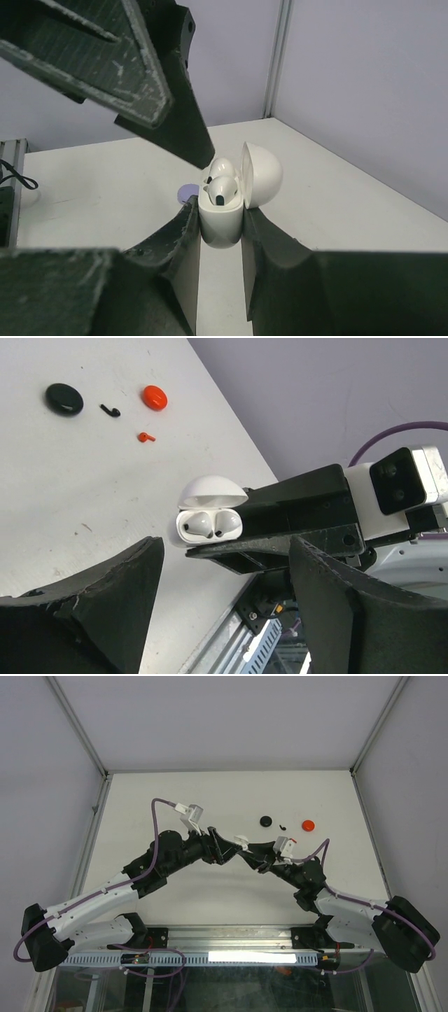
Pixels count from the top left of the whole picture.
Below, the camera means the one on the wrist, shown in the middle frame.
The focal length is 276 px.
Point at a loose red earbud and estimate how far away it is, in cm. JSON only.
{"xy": [145, 438], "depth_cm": 47.6}
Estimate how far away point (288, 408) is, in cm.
68.6
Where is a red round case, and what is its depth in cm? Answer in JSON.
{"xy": [154, 397], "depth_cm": 51.3}
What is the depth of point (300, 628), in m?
0.570
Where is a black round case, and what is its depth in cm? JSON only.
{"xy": [64, 398], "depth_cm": 39.0}
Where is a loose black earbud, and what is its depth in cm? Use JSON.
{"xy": [110, 410], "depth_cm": 45.8}
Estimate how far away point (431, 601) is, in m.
0.062
